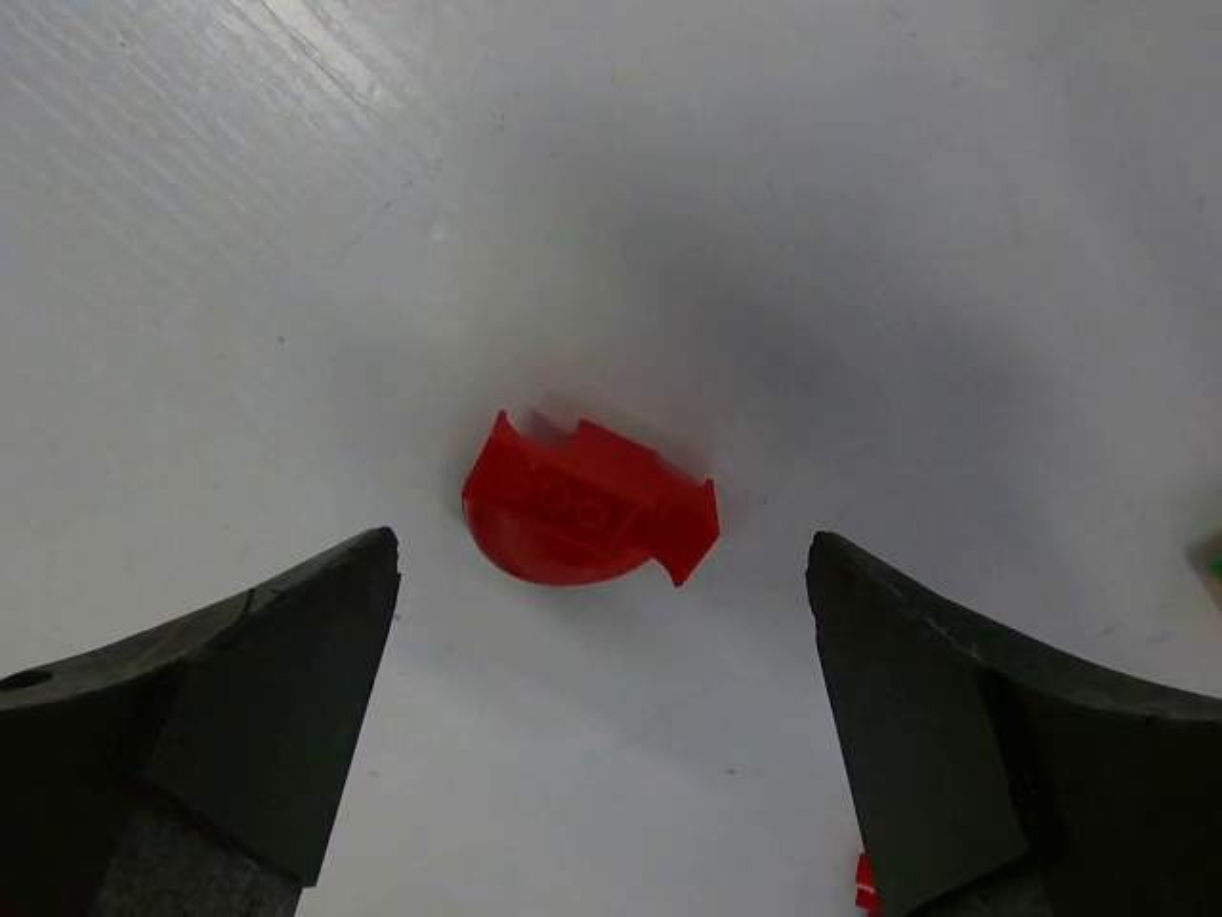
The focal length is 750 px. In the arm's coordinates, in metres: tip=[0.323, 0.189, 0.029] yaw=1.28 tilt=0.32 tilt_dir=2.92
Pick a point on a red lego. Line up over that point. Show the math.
Red lego: pixel (589, 507)
Spot straight below the gripper: (599, 547)
Error right in the image ≈ -0.001 m
Error up in the image ≈ 0.011 m
Image right, in the arm's axes = (cos(yaw), sin(yaw)) = (cos(1.28), sin(1.28)) = (0.287, 0.958)
Image up, in the arm's axes = (-sin(yaw), cos(yaw)) = (-0.958, 0.287)
Move = error right × image right + error up × image up = -0.001 × (0.287, 0.958) + 0.011 × (-0.958, 0.287) = (-0.011, 0.002) m
Goal = tip + move = (0.323, 0.189) + (-0.011, 0.002) = (0.312, 0.191) m
Length of the move = √((-0.011)² + 0.002²) = 0.011 m
Lined up to begin with (within 0.02 m)? 0.011 < 0.02, so yes
